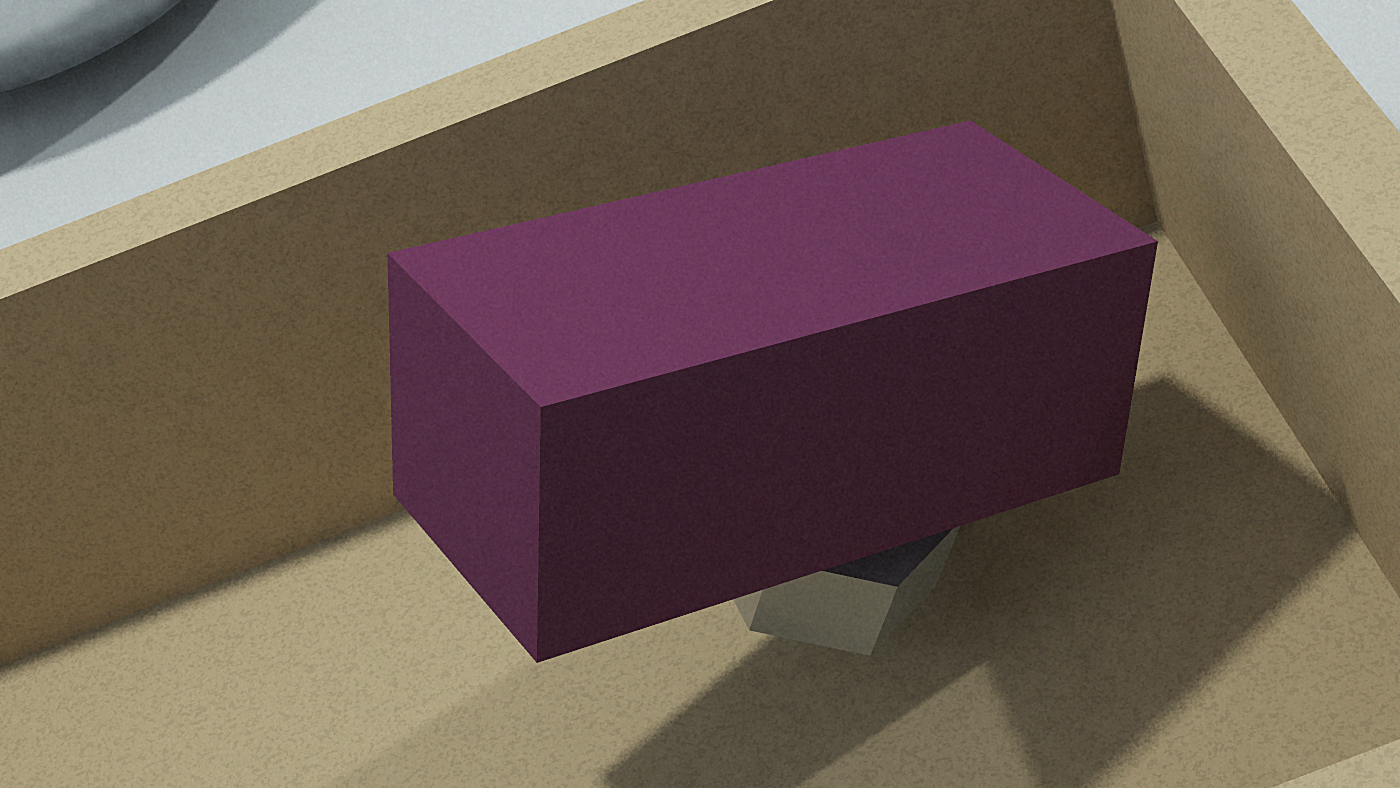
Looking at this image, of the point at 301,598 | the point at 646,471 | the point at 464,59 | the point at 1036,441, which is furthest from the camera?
the point at 464,59

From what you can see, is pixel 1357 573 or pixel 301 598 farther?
pixel 301 598

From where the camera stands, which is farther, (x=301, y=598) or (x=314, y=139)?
(x=301, y=598)

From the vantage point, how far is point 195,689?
1.343 feet

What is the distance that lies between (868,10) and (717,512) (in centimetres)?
10.8

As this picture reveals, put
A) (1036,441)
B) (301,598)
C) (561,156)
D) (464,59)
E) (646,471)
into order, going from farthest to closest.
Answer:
(464,59) > (301,598) > (561,156) > (1036,441) > (646,471)

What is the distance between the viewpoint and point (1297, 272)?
0.336 m

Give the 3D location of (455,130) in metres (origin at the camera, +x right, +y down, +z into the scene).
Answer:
(-0.039, -0.042, 0.380)

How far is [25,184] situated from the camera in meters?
0.549

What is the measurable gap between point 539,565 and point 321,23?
293 millimetres

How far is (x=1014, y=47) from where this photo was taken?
1.290 feet

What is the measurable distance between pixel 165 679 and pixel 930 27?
171 mm

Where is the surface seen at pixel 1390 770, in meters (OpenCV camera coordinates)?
(0.071, 0.039, 0.244)

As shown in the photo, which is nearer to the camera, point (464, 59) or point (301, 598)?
point (301, 598)

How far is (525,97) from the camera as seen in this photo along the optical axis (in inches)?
14.91

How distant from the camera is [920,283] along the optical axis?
318mm

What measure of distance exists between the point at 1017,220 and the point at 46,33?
27.9cm

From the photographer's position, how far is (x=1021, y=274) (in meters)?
0.322

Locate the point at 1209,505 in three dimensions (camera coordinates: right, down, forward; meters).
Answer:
(0.079, 0.017, 0.373)

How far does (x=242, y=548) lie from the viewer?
1.392 ft

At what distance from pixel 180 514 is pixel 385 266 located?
62mm

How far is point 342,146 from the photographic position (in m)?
0.383

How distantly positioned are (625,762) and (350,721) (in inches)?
2.03
